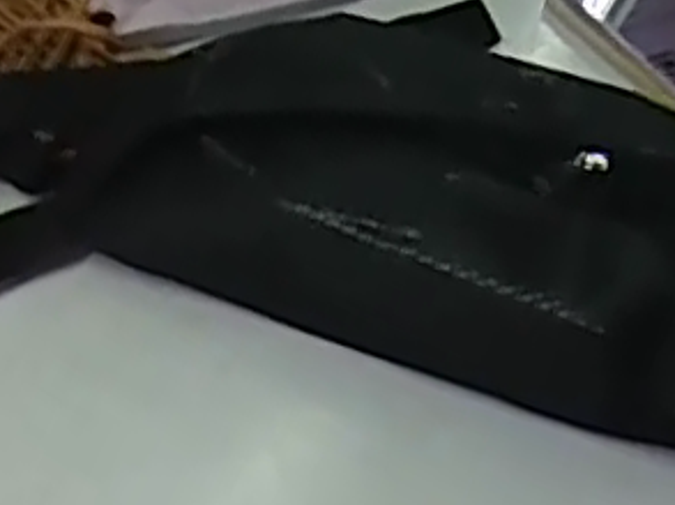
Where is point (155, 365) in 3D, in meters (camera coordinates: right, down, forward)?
(-0.065, 0.040, 0.460)

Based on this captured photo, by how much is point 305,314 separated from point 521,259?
7.9 cm

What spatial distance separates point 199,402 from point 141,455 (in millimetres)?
29

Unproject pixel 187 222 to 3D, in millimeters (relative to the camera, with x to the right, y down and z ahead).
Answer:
(-54, -11, 466)

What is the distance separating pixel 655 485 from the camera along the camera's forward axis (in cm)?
44.4

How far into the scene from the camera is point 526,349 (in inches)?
17.95

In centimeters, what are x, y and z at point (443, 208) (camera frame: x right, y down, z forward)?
(3.6, -1.5, 45.3)

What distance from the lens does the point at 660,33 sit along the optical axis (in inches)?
23.44

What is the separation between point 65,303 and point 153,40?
15.2 centimetres

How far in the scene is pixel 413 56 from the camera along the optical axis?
1.710 feet

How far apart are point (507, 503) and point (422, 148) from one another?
4.73 inches

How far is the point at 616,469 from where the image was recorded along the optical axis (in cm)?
44.7

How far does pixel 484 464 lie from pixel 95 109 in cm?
19.8

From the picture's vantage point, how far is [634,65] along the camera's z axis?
0.58 meters

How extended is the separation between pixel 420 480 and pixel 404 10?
25.0cm

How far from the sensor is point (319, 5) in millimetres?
600

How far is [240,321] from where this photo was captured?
473 mm

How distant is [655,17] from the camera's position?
60.2cm
